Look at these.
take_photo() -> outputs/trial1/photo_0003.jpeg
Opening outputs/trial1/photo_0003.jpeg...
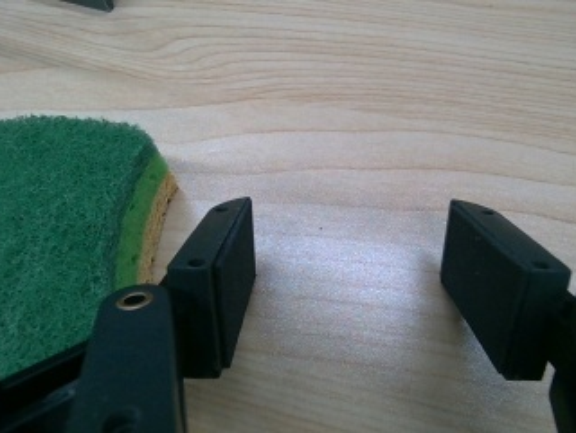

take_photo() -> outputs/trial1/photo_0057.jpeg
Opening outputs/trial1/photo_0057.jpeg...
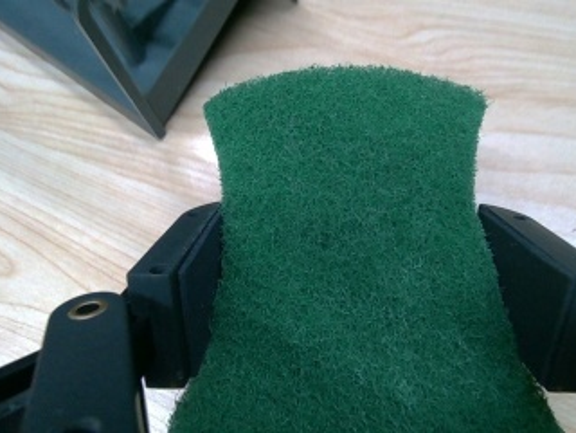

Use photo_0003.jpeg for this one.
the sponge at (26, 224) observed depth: 88 millimeters
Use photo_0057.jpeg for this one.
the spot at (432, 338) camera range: 78 millimeters
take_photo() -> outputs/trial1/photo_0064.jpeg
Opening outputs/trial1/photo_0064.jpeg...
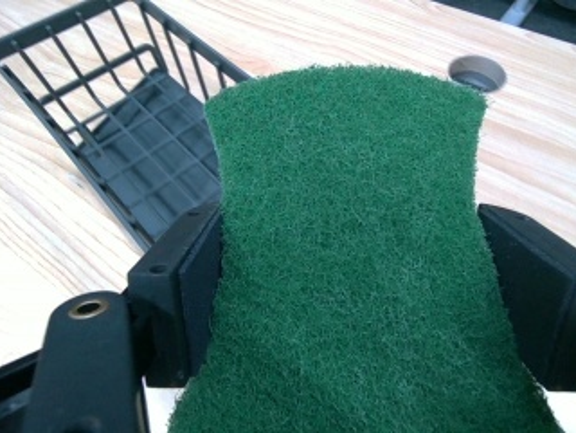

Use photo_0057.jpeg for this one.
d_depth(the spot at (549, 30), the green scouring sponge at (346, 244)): 70 millimeters
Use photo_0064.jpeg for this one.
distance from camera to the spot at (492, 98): 314 millimeters
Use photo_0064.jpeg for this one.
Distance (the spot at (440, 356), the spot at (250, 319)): 39 millimeters
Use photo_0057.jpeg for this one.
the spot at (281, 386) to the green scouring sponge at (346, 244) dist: 32 millimeters
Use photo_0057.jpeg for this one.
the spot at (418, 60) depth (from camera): 159 millimeters
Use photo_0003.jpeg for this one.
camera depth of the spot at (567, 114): 133 millimeters
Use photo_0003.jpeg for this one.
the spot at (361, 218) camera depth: 117 millimeters
